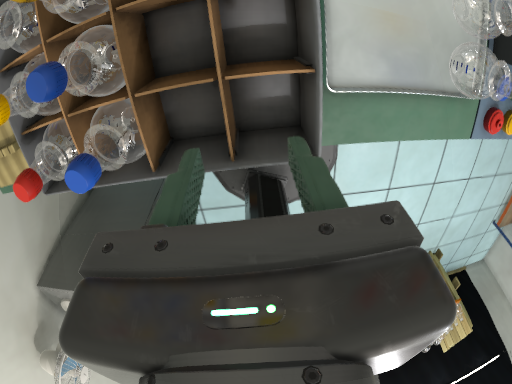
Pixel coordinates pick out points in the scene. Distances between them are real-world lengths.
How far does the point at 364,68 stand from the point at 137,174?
34.8 cm

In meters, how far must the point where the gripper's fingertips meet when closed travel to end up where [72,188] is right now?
0.186

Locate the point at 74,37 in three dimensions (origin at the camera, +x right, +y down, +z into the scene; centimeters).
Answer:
(-25.1, -21.4, 23.6)

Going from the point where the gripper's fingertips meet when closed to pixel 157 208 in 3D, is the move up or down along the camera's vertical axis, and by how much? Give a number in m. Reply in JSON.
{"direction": "down", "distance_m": 0.031}

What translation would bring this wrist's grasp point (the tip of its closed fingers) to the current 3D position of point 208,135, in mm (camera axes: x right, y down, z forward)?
(-64, -61, 205)

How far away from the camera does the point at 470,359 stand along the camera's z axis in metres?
1.400

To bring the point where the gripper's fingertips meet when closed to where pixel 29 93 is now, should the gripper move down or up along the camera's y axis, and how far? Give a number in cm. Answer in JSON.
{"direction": "up", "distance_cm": 6.3}

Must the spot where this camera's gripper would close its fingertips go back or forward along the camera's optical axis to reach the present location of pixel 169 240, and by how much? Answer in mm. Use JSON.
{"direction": "back", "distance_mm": 88}

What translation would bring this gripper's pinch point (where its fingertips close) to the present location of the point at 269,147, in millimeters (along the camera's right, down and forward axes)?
(24, -33, 155)

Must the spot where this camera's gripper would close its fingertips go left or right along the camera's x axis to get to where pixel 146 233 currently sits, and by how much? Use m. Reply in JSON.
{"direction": "left", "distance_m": 0.029}

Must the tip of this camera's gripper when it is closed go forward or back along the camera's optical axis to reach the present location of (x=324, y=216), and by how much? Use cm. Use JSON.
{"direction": "back", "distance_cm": 8.6}

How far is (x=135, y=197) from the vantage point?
1.122 m

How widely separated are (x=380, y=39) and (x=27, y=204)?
48.40 inches

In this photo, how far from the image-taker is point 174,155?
32.8 cm

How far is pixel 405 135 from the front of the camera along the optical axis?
1.252 feet

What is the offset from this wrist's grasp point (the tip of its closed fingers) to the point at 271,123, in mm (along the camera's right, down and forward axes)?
(30, -77, 199)

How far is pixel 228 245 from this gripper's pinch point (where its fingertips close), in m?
0.099

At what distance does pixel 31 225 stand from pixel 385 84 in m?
1.235

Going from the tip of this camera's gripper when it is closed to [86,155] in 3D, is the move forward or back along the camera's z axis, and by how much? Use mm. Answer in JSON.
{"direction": "forward", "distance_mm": 52}

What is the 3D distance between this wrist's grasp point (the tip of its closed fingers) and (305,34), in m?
0.187
